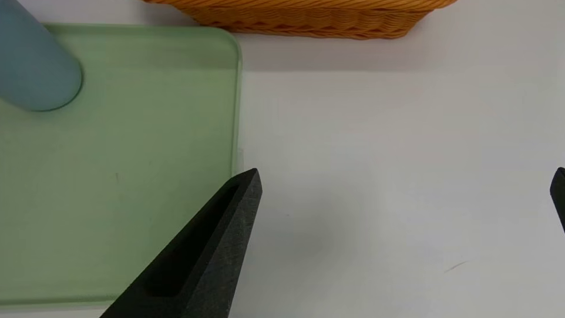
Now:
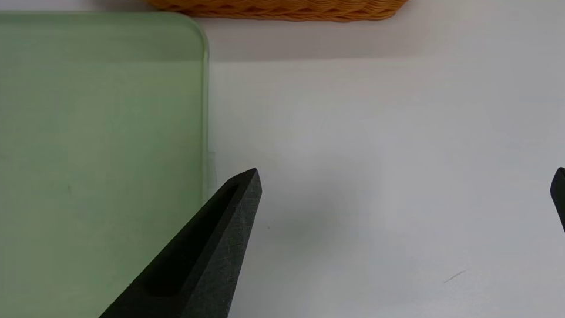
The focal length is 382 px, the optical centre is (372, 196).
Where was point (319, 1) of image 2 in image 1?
[341, 20]
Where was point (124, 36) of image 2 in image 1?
[170, 47]
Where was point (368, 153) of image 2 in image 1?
[380, 153]
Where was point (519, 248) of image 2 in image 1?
[516, 244]
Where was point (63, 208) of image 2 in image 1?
[110, 192]
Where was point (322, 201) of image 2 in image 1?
[337, 195]
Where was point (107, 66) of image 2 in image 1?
[154, 71]
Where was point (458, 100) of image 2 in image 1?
[462, 110]
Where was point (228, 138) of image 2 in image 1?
[255, 136]
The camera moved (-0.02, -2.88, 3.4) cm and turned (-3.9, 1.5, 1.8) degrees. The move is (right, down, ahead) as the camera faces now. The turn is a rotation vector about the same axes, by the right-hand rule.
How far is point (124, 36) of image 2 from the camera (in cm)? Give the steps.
In image 1: (170, 47)
Lens distortion: small
Without the rotation = (170, 47) rotated by (3.9, -1.5, -1.8) degrees = (146, 21)
Disparity in x = 146 - 124 = 22 px
Pixels from centre = 146 - 372 = -226 px
Depth = (focal length × move right - pixels from centre × move ahead) / disparity = (382 × (-0.02) - (-226) × 3.4) / 22 = (-7.64 - (-768.4)) / 22 = 760.76 / 22 = 34.6 cm
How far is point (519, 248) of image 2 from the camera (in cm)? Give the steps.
In image 1: (516, 244)
Lens distortion: small
Without the rotation = (516, 244) rotated by (3.9, -1.5, -1.8) degrees = (505, 213)
Disparity in y = 213 - 248 = -35 px
Pixels from centre = 213 - 196 = 17 px
Depth = (focal length × move down - pixels from centre × move ahead) / disparity = (382 × (-2.88) - 17 × 3.4) / (-35) = (-1100.16 - 57.8) / (-35) = -1157.96 / (-35) = 33.1 cm
